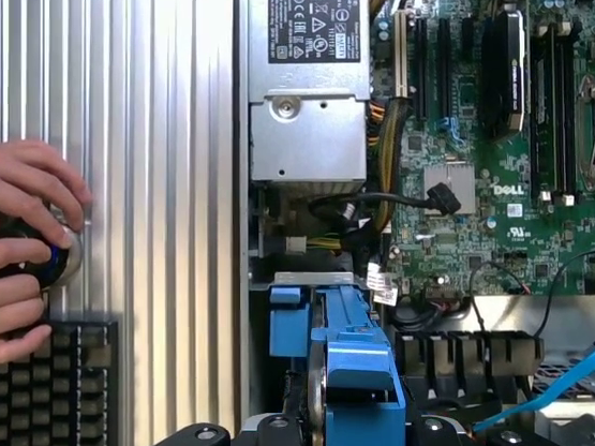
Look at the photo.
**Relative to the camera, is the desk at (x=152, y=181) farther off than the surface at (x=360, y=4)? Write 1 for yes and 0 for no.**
1

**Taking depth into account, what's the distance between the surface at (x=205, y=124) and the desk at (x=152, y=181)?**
74 mm

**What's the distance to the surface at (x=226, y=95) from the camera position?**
409 mm

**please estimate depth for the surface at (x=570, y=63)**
362 mm

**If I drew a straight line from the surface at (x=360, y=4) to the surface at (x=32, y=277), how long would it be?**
328 mm

